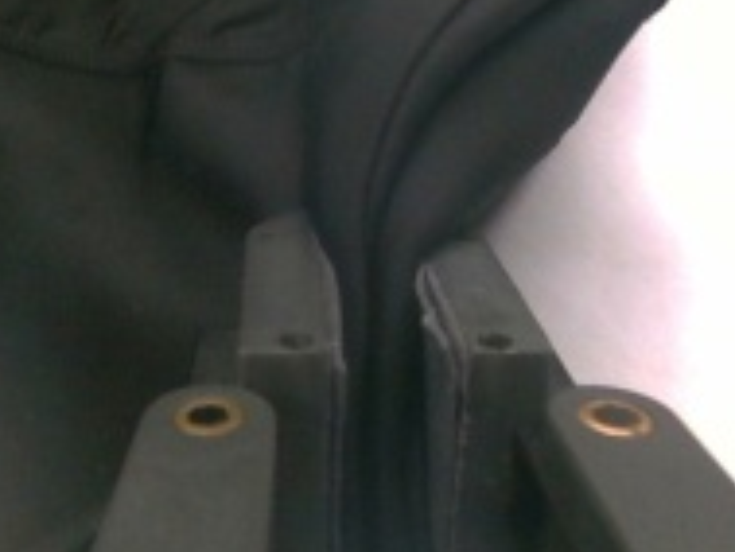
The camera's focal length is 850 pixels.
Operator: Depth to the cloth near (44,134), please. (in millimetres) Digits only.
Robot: 167
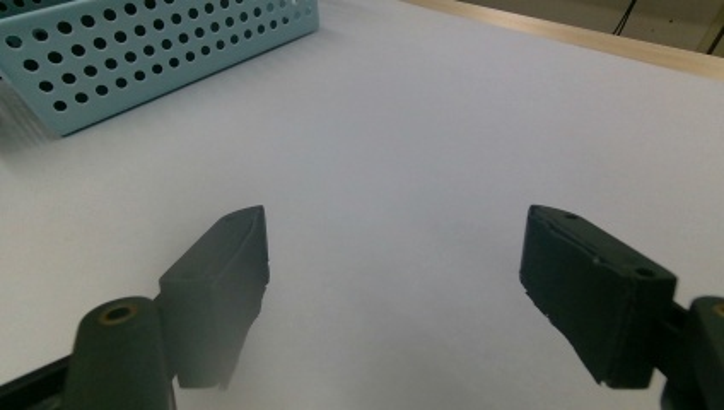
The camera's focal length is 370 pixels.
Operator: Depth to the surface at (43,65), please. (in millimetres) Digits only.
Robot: 252
